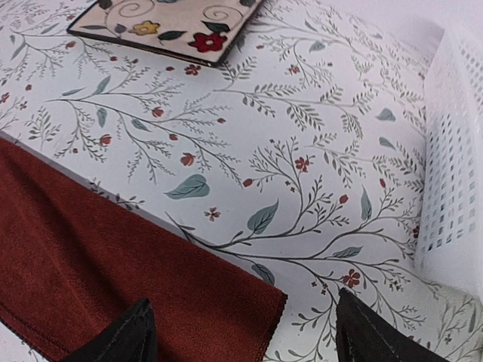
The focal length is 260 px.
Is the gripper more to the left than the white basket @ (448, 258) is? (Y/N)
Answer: Y
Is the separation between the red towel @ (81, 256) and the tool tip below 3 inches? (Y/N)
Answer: N
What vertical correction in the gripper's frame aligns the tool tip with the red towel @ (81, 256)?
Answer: 1.3 inches down
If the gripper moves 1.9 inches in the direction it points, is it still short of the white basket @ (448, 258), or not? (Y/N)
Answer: N
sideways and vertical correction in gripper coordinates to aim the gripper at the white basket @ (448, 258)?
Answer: 5.8 inches to the right / 0.9 inches down
